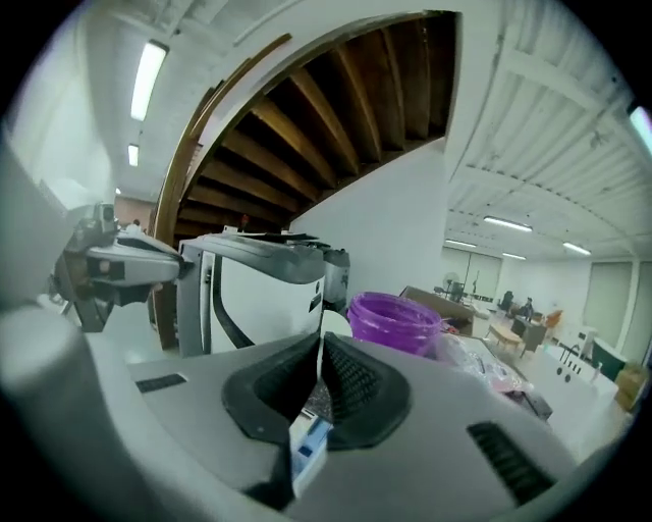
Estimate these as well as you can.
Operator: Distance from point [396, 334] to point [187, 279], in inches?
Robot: The actual distance between point [187, 279] and point [396, 334] is close to 28.9in.
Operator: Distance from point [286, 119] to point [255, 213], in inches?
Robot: The actual distance between point [255, 213] and point [286, 119] is close to 38.9in.
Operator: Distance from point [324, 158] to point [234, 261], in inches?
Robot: The actual distance between point [234, 261] and point [324, 158] is close to 49.5in.
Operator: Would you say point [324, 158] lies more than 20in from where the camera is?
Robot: Yes
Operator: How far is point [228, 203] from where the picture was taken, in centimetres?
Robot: Point [228, 203] is at a depth of 122.5cm.
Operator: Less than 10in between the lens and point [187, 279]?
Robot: No
